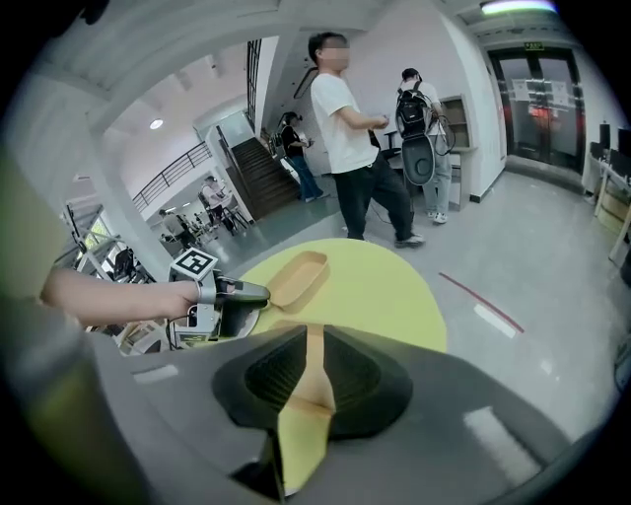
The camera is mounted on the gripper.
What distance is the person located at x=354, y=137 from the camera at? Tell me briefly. Roughly 0.75 meters.
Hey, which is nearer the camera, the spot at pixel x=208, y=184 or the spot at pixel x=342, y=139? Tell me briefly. Should be the spot at pixel x=342, y=139.
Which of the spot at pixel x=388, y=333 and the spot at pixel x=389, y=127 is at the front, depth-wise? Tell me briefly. The spot at pixel x=388, y=333 is in front.
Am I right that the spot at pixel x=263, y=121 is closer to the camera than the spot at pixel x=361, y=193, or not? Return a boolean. false
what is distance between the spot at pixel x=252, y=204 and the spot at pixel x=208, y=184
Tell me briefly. Somewhere around 1.21 meters.
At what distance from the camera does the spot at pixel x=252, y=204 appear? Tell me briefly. Its depth is about 3.11 meters.
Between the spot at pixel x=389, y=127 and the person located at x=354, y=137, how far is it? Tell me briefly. Around 1.88 meters.
